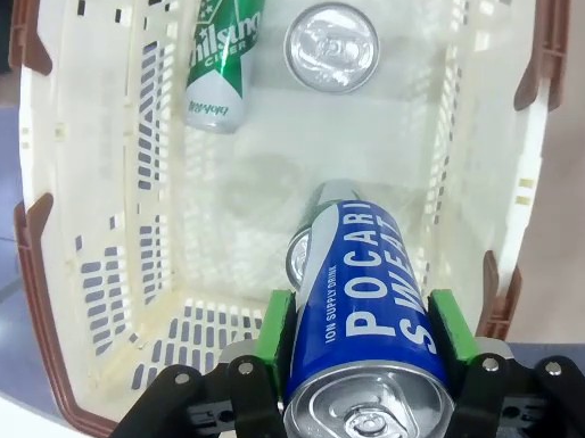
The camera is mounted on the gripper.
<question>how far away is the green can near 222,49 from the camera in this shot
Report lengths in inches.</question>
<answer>Roughly 11.4 inches</answer>
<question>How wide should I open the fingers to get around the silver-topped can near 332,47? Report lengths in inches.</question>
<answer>Roughly 2.0 inches</answer>
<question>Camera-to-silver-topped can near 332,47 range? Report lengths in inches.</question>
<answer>Roughly 8.4 inches</answer>
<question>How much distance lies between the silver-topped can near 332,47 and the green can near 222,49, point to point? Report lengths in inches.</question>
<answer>Roughly 4.7 inches</answer>
